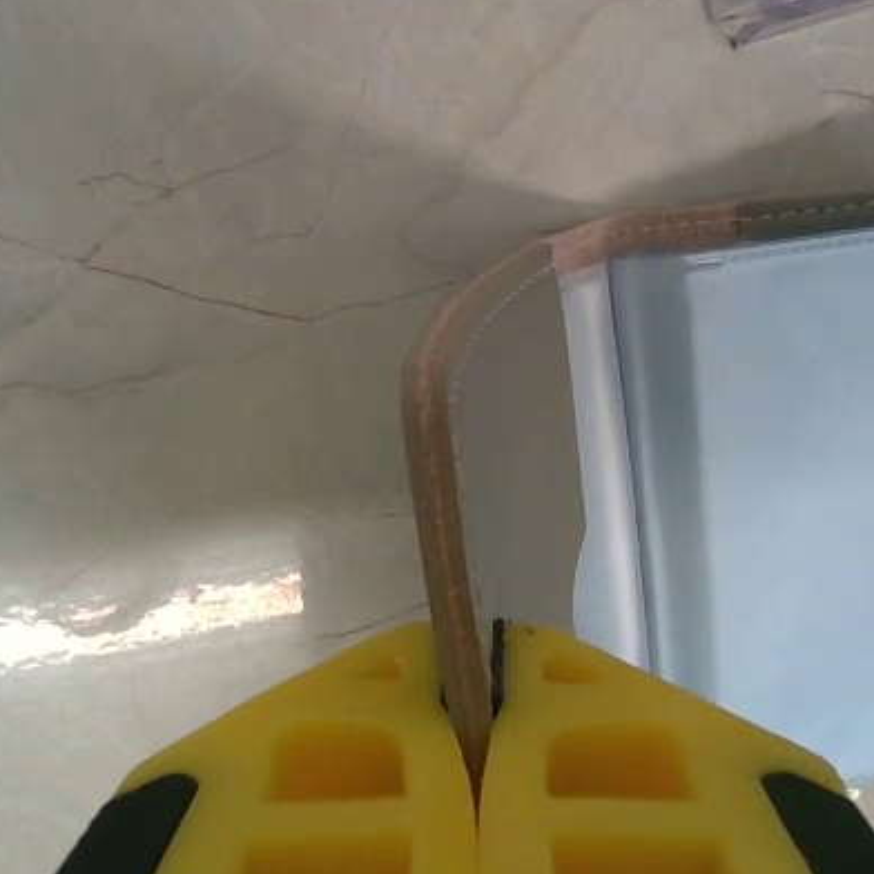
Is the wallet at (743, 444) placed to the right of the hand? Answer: Yes
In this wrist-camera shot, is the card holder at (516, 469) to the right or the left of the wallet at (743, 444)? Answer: Left
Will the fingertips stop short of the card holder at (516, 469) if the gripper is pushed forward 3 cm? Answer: No
